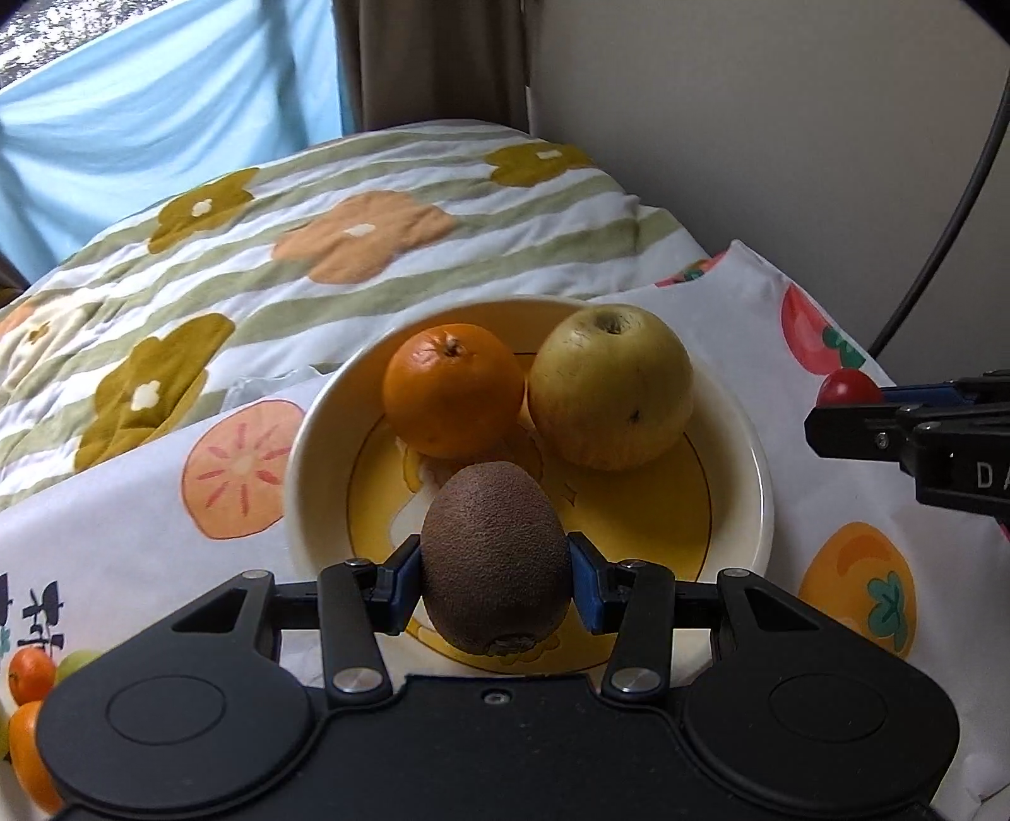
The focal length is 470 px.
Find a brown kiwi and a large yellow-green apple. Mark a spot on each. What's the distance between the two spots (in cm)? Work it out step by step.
Brown kiwi: at (494, 556), depth ≈ 12.3 cm
Large yellow-green apple: at (611, 386), depth ≈ 17.1 cm
Offset across the image ≈ 6.7 cm
Depth offset = 17.1 − 12.3 = 4.8 cm
Total distance = √(offset across the image² + depth offset²) = √(6.7² + 4.8²) = 8.2 cm
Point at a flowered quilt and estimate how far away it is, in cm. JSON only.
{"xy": [316, 208], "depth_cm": 74.0}
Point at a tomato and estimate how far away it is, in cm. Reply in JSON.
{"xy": [849, 386], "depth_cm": 13.2}
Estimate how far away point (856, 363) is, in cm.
21.2
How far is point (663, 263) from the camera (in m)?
0.591
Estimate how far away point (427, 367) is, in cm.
18.5
